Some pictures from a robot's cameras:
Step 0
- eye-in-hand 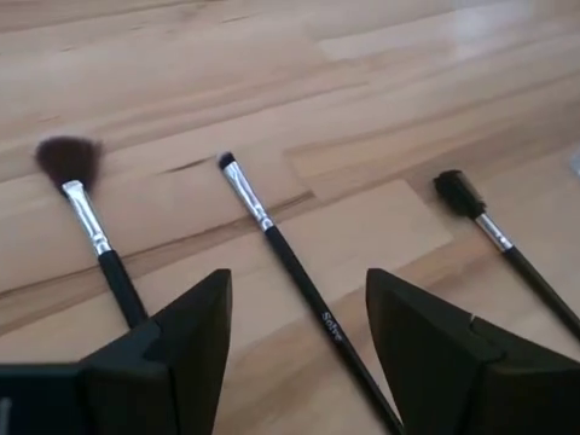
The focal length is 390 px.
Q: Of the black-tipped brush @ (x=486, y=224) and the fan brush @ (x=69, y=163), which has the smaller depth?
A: the fan brush
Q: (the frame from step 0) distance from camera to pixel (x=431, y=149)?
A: 24cm
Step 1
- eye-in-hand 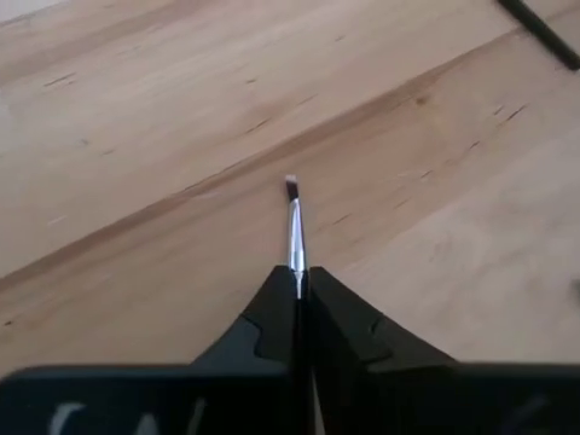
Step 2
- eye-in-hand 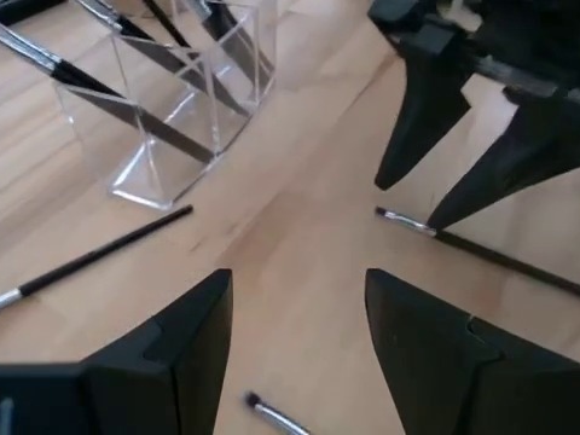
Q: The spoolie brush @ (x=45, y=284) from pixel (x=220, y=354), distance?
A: 16cm
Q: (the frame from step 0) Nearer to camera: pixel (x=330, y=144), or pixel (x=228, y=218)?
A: pixel (x=228, y=218)
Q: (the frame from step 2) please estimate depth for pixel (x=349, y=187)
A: 26cm
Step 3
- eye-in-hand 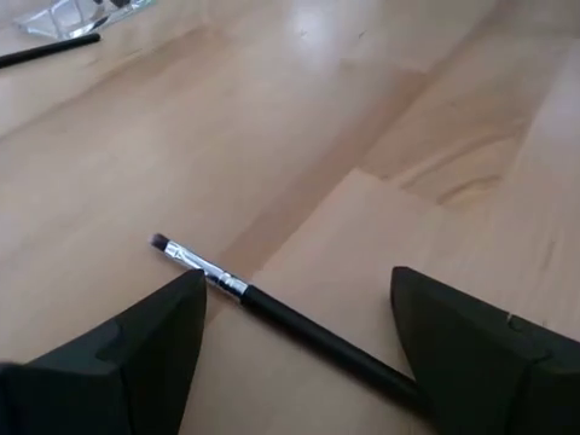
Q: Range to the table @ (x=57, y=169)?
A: 13cm
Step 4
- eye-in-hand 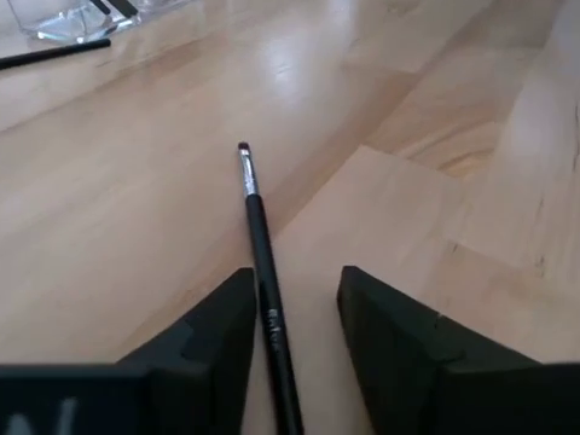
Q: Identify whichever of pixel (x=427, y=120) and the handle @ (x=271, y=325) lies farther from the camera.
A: pixel (x=427, y=120)
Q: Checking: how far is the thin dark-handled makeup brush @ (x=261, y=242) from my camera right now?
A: 12cm
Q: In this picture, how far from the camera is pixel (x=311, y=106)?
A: 17cm
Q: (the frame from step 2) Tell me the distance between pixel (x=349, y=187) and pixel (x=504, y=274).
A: 10cm
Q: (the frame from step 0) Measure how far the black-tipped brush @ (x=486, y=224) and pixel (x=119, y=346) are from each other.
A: 20cm
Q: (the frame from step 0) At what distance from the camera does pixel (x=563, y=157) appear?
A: 26cm
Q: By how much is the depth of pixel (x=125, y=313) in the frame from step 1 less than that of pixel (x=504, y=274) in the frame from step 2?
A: 13cm
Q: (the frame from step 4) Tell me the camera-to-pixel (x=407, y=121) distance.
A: 16cm
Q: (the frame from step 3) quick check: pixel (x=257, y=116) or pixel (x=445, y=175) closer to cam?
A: pixel (x=445, y=175)
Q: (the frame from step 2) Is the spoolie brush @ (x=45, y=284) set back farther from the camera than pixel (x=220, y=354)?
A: yes
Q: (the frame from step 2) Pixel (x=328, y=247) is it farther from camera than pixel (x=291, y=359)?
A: yes
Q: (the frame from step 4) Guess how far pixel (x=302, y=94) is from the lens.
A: 18cm
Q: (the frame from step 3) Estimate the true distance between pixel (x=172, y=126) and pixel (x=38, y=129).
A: 5cm
